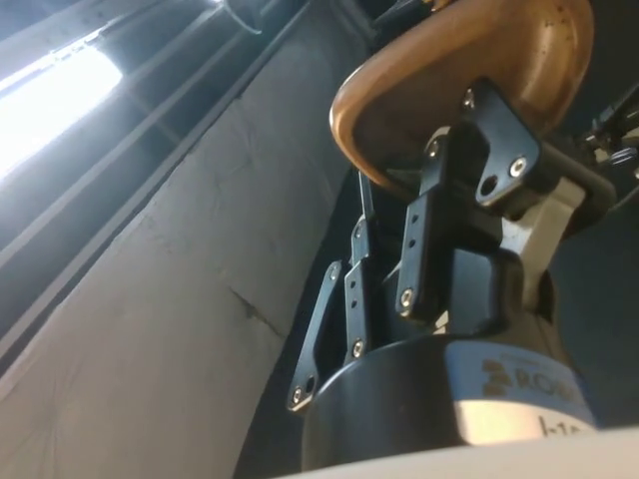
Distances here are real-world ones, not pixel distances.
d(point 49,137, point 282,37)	1.89 m
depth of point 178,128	2.62 m
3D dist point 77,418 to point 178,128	1.38 m
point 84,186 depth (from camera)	2.11 m
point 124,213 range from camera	2.15 m
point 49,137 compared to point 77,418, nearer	point 77,418
